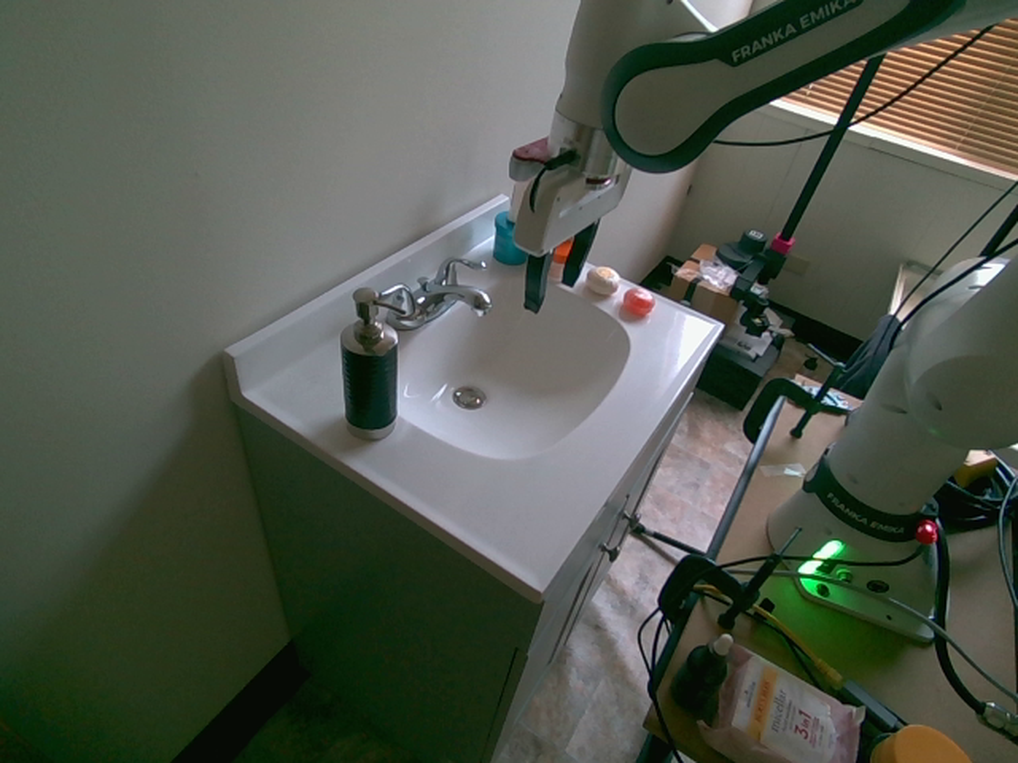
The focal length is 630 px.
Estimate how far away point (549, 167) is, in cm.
61.3
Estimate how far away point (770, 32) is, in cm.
45.1
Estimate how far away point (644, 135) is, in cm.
50.9
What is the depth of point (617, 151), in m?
0.541
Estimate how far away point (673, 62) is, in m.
0.483
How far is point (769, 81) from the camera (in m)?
0.466
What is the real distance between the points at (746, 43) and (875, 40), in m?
0.084
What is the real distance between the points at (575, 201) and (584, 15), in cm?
17.3
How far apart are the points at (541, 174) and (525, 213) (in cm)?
4.2
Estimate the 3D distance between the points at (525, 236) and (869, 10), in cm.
33.3
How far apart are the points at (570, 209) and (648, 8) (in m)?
0.194
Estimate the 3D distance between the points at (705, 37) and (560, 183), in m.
0.177
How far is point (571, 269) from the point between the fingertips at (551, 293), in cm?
4.5
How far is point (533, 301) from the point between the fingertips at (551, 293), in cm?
5.0
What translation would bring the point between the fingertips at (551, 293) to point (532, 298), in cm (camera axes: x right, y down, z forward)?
-2.6, 1.2, -4.3
